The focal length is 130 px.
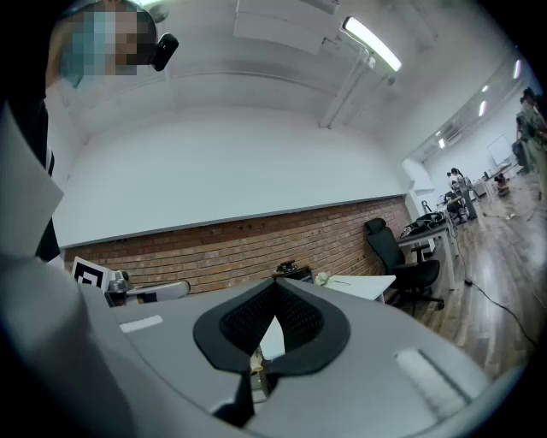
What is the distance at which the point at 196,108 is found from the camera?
4.181 ft

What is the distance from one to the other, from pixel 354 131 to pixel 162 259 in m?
3.587

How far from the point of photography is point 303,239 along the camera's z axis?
1154 mm

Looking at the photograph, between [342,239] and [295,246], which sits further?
[342,239]

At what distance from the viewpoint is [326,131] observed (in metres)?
1.779

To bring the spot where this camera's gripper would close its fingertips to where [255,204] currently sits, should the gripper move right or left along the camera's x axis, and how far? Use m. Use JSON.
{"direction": "left", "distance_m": 0.150}

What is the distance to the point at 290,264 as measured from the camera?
760mm

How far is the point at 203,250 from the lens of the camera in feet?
2.980

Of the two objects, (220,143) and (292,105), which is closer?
(220,143)

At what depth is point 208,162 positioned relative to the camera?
1.029 metres

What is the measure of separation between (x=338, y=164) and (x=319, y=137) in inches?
20.52

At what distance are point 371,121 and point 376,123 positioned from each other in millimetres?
189

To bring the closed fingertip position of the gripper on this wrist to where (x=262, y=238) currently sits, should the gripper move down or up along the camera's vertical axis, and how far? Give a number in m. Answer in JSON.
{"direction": "down", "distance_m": 0.121}

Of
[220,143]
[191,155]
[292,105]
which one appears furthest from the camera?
[292,105]

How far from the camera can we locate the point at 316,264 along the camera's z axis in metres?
1.098

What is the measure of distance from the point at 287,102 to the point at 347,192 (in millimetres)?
1662

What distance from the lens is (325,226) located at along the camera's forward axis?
1.270 m

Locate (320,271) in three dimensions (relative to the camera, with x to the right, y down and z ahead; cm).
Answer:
(40.8, 49.1, 108.4)

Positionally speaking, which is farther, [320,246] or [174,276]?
[320,246]

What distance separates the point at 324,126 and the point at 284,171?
1429 millimetres

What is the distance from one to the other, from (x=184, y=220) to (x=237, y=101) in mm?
1775

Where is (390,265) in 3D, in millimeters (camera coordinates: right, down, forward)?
(1223, 516, 1066)

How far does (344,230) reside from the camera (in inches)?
51.83

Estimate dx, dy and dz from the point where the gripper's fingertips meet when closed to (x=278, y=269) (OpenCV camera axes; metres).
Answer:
(0.022, 0.284, 0.701)

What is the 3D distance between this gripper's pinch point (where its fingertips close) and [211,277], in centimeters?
96.9

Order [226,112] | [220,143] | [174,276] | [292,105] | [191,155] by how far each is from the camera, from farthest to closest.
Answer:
[292,105]
[226,112]
[220,143]
[191,155]
[174,276]

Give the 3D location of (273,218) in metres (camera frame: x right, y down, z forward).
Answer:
(-0.017, 0.011, 1.154)
